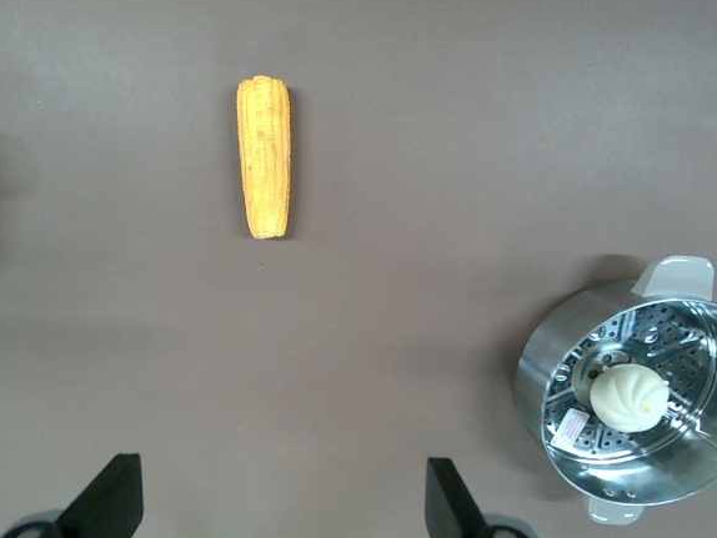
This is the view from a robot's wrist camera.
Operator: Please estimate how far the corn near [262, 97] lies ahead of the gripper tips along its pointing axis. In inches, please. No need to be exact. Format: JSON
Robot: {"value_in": 12}
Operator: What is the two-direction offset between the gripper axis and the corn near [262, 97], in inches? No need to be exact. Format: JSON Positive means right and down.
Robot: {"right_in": -2, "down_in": -8}
